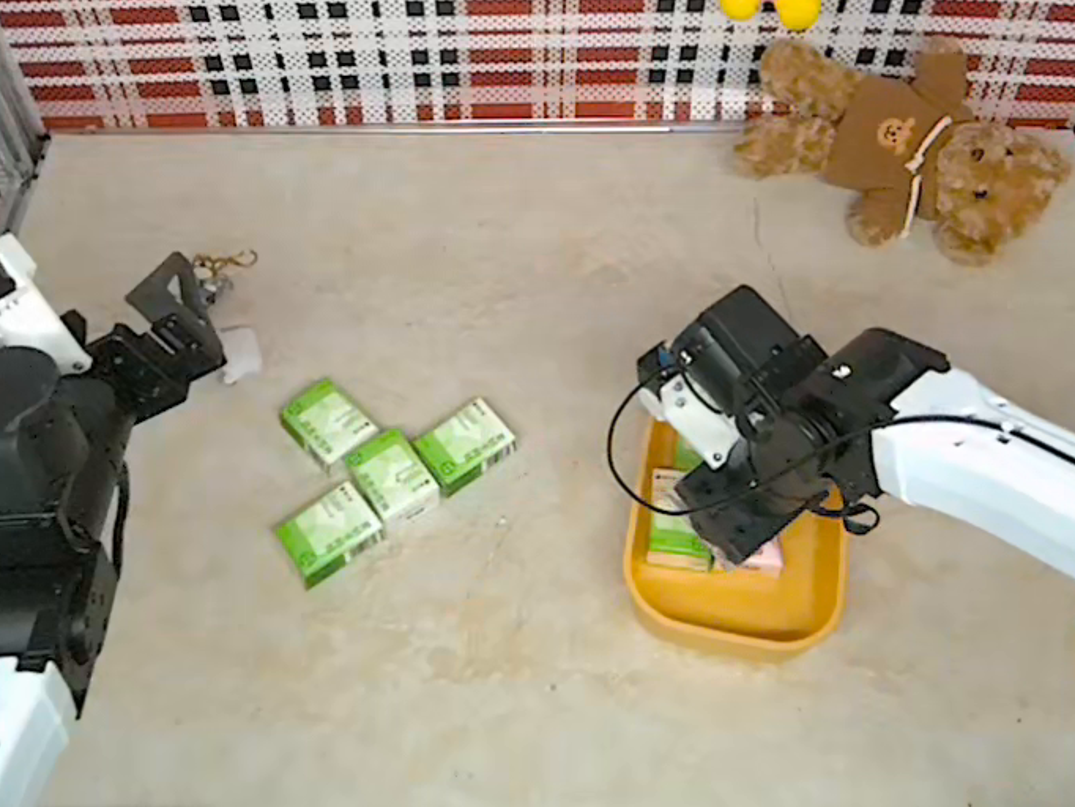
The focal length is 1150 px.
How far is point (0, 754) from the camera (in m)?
0.50
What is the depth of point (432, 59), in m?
1.24
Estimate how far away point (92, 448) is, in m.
0.64
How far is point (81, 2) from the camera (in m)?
1.16
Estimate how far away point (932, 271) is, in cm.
113.2
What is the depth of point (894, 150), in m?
1.13
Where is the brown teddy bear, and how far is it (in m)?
(911, 153), 1.114 m
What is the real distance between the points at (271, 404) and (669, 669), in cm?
41.5
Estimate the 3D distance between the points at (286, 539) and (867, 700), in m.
0.47
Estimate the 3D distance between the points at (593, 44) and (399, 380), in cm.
42.1
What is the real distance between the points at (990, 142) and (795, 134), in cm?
18.0
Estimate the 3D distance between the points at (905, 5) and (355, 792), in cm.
88.4
